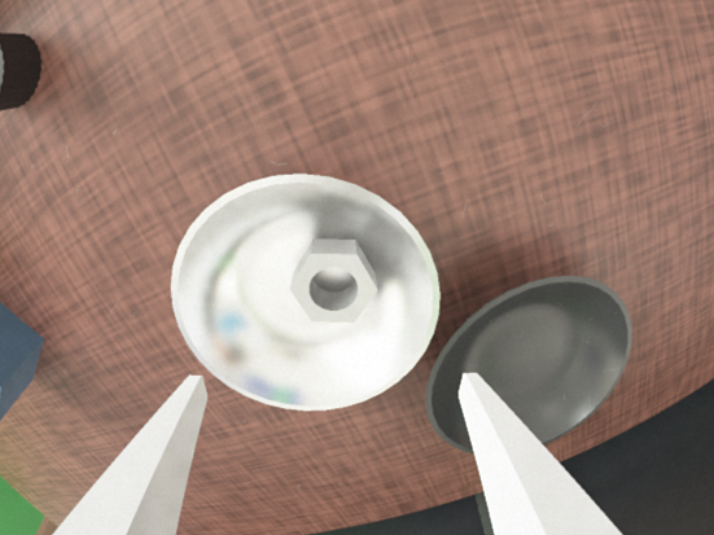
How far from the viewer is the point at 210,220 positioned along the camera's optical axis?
0.481 feet

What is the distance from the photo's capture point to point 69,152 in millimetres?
154

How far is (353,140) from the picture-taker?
16.2 cm

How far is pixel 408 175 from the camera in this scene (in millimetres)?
169

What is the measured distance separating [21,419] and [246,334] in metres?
0.247

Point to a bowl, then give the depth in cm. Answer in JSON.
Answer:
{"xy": [263, 316], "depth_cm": 19.1}

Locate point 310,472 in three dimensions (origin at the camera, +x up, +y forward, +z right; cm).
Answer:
(-14.1, 25.0, -3.1)

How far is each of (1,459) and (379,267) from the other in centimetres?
43.3

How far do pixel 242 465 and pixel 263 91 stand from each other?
235 millimetres

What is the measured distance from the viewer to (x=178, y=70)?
0.144m

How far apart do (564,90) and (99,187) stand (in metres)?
0.222

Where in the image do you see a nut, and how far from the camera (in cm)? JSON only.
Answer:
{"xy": [333, 301], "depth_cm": 17.8}

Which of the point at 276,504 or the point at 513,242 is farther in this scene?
the point at 276,504

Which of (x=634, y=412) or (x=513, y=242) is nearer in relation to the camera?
(x=513, y=242)

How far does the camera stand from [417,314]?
17.3 cm

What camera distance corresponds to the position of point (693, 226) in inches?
7.19

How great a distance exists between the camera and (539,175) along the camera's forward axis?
170 mm

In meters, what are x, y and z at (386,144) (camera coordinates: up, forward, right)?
(0.052, 0.163, 0.013)

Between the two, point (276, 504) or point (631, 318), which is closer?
point (631, 318)
